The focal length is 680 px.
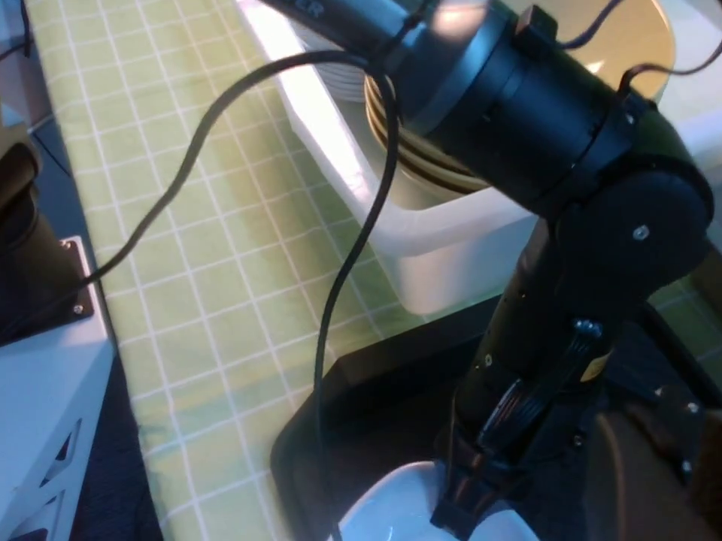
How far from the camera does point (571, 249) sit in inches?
10.67

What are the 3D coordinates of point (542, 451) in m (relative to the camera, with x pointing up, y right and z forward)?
(-0.094, 0.094, 0.347)

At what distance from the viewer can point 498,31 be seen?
247 millimetres

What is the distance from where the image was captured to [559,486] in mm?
441

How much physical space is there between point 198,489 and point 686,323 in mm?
376

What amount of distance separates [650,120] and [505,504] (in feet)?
0.743

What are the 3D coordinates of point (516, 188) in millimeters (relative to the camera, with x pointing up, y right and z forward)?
(33, 62, 270)

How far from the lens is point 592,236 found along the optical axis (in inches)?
10.47

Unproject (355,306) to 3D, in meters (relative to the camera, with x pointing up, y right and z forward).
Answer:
(-0.028, -0.004, 0.535)

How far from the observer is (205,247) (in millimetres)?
579

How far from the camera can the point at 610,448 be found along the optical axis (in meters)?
0.093

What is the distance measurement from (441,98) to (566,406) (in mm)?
166

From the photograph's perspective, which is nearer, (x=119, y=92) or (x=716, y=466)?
(x=716, y=466)

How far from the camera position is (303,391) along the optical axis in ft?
1.621

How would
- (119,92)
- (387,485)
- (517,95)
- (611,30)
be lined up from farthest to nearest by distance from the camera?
(119,92) → (611,30) → (387,485) → (517,95)

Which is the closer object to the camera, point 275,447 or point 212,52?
point 275,447

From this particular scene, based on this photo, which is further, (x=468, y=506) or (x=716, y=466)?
(x=468, y=506)

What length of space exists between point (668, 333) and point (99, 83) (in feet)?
1.908

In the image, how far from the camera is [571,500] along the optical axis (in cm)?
43.5

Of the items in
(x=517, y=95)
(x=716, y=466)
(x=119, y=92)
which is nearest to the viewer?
(x=716, y=466)

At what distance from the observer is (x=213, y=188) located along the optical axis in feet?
2.024

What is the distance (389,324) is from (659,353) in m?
0.205

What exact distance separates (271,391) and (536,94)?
1.040ft
